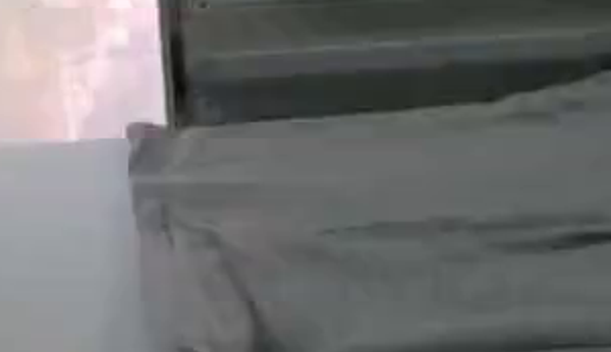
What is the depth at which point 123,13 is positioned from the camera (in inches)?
59.85

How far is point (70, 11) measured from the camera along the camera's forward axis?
1.50 meters

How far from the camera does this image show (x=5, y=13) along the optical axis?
148.0 centimetres

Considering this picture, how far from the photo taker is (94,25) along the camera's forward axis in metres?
1.52

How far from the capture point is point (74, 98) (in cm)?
157.9
